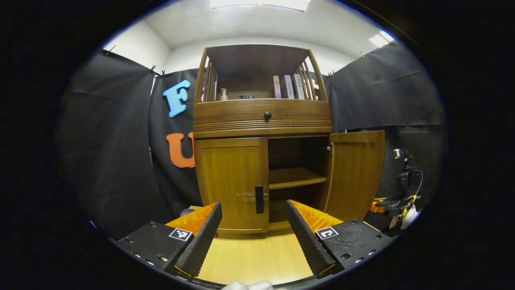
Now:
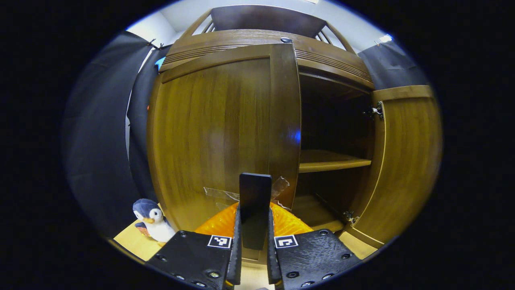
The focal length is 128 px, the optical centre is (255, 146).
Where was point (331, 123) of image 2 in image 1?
[307, 149]
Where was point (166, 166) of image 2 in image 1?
[213, 189]
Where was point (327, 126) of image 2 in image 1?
[305, 150]
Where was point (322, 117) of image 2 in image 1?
[302, 143]
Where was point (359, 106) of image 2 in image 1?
[321, 142]
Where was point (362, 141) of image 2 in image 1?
[322, 165]
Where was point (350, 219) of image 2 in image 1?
hidden
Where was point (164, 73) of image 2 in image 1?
[200, 141]
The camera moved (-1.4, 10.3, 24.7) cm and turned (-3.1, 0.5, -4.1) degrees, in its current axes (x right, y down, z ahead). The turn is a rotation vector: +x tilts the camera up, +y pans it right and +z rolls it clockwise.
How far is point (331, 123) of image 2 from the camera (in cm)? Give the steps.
Same point in image 1: (307, 149)
Lens distortion: too large to triangulate
Depth ≈ 42.9 cm
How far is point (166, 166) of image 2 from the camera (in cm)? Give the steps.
Same point in image 1: (213, 189)
Lens distortion: too large to triangulate
Depth ≈ 18.0 cm
